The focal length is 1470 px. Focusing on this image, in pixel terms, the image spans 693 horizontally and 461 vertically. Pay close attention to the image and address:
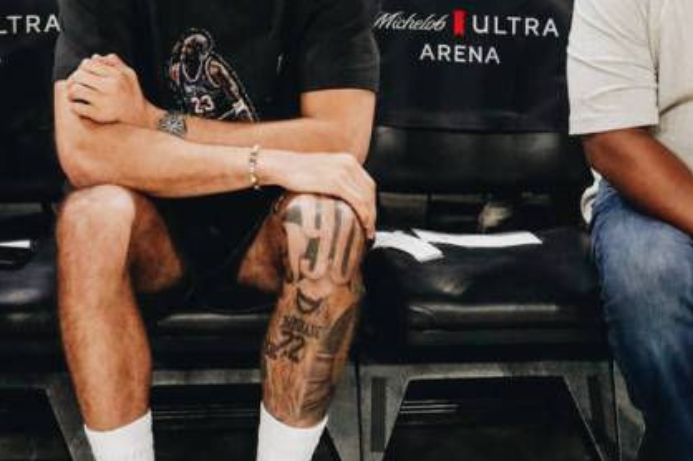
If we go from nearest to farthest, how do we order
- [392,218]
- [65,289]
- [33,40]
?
1. [65,289]
2. [33,40]
3. [392,218]

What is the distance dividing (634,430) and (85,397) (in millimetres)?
1187

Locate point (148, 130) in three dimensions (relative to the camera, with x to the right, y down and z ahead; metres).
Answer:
(-0.37, -0.19, 2.70)

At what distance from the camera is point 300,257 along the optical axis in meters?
2.63

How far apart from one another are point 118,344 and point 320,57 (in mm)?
669

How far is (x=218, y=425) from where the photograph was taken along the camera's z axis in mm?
3402

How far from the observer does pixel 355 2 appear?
9.21 feet

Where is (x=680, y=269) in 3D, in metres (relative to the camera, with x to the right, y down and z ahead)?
(0.62, 0.07, 2.81)

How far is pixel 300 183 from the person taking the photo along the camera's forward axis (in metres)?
2.65

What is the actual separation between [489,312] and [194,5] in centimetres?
82

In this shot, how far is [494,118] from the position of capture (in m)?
3.43

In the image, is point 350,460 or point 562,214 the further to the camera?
point 562,214

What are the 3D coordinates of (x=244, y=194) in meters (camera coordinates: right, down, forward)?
(-0.20, -0.07, 2.87)

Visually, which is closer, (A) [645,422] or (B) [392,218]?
(A) [645,422]

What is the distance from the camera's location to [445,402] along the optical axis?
3485 millimetres

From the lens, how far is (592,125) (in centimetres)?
293

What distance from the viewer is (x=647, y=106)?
293 cm

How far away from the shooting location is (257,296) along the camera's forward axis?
2805mm

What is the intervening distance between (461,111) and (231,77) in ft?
2.51

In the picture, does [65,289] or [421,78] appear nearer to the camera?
[65,289]

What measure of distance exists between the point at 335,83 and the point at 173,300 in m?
0.52

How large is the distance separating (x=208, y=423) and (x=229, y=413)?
0.05 metres

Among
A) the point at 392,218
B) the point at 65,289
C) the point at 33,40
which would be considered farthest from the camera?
the point at 392,218
